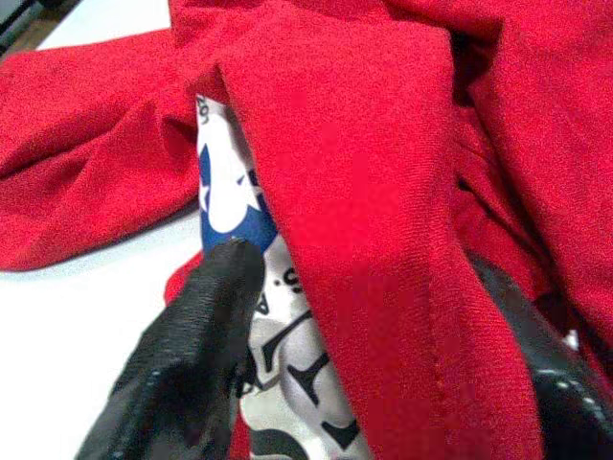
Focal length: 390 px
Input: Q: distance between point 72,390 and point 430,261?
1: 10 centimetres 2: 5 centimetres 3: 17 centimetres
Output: 3
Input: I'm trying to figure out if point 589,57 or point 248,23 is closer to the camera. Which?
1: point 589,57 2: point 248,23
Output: 1
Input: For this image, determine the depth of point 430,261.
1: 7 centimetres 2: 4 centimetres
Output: 1
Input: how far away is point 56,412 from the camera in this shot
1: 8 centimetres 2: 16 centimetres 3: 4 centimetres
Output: 2
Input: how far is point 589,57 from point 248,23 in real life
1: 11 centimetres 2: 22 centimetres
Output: 1
